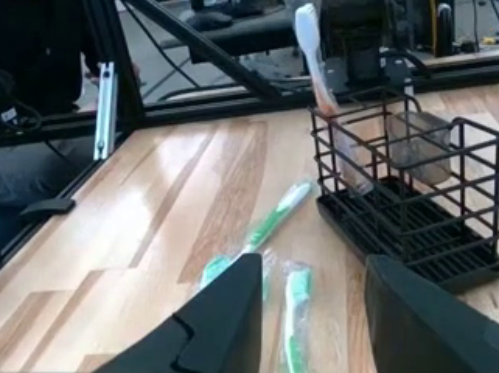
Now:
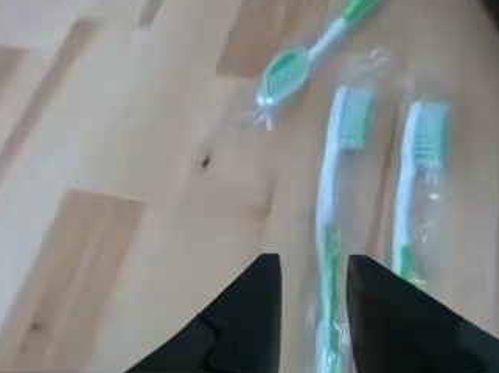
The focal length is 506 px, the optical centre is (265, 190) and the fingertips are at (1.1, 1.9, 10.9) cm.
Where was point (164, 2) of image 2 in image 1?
[144, 255]
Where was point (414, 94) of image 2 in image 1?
[291, 268]
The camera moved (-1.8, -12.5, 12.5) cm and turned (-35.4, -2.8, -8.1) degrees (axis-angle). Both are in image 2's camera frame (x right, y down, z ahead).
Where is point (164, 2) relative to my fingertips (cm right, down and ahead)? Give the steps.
Same point in image 1: (144, 255)
Lens distortion: small
With the camera's turn undone = (144, 255) rotated by (35.4, 2.8, 8.1) degrees = (172, -97)
Parallax in y = -97 − 2 = -99 px
Pixels from centre = -97 − 190 = -287 px
Depth = (focal length × move down − pixels from centre × move ahead) / parallax = (506 × (-12.5) − (-287) × 12.5) / (-99) = (-6325 − (-3587.5)) / (-99) = -2737.5 / (-99) = 27.7 cm
Right of the camera = (x − centre x) × depth / focal length = (164 − 265) × 27.7 / 506 = -5.5 cm
Down from the camera = (y − centre y) × depth / focal length = (2 − 190) × 27.7 / 506 = -10.3 cm
Offset = (right, down, depth) − fingertips = (-5.5, -10.3, 27.7) − (1.1, 1.9, 10.9) = (-6.6, -12.2, 16.8) cm
Between the fingers? no
